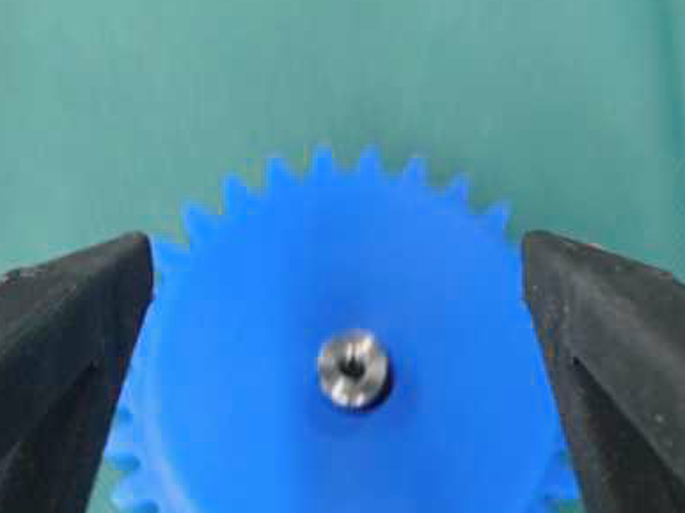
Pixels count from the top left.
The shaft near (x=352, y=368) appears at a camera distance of 0.194 m.
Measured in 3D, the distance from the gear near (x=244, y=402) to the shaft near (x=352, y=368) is 0.019 m.
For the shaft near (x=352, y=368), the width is 0.012 m.
